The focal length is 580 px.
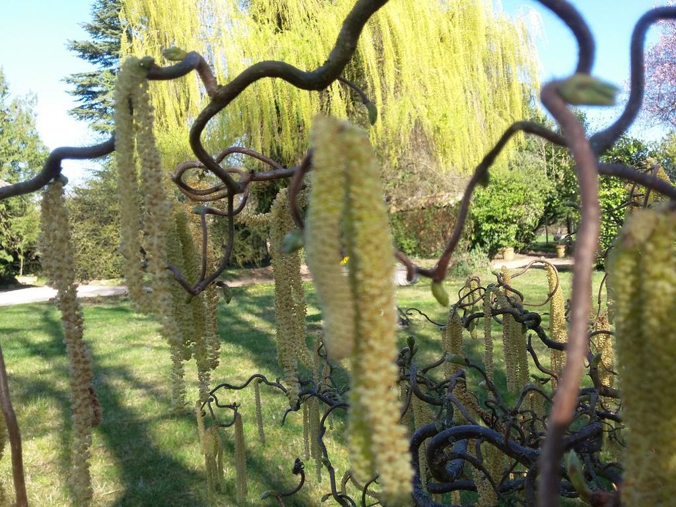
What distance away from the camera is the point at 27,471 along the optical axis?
8.68 ft

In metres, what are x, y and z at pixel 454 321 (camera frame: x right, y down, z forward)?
(0.26, 0.15, 1.32)

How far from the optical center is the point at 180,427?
3119mm

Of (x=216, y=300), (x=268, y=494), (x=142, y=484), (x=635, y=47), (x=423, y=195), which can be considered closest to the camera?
(x=635, y=47)

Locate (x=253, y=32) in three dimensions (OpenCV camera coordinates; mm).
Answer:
(-967, -2538, 6699)

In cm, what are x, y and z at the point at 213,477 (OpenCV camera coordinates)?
(-30, 54, 140)

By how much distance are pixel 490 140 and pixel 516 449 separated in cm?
724

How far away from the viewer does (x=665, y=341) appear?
0.90 feet

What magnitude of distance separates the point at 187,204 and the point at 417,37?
6463mm

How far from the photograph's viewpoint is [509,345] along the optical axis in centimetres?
137

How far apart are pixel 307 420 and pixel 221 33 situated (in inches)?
247

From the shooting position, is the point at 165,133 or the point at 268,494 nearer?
the point at 268,494

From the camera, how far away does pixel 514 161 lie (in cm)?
1037

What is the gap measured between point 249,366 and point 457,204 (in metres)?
6.39

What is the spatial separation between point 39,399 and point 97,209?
630 centimetres

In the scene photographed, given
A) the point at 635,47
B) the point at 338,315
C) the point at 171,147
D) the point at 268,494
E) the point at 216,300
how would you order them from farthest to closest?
the point at 171,147
the point at 268,494
the point at 216,300
the point at 635,47
the point at 338,315

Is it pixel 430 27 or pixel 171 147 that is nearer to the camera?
pixel 171 147

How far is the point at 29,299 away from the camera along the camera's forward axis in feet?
30.6

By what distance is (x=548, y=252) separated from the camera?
13203 millimetres

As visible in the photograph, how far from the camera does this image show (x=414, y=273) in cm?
41

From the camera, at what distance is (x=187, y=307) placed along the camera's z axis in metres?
0.78

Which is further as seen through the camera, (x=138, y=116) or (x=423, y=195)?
(x=423, y=195)

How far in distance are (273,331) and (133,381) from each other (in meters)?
1.89
